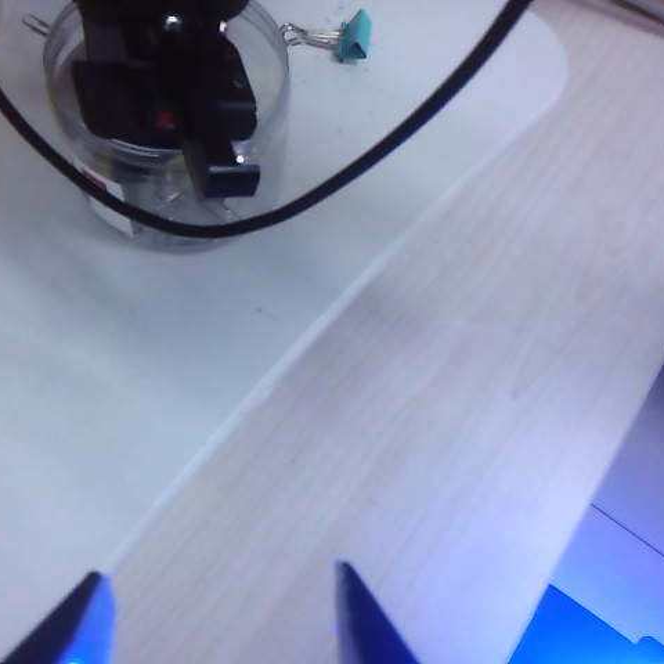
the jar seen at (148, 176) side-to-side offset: 2 inches to the left
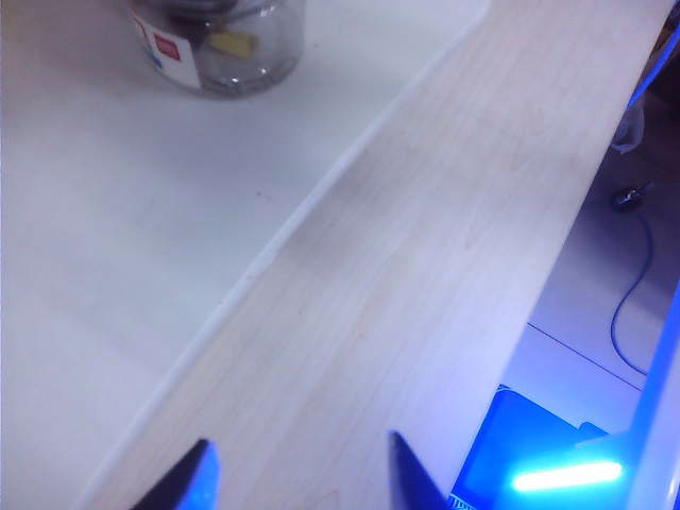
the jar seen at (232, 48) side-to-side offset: 2 inches to the left
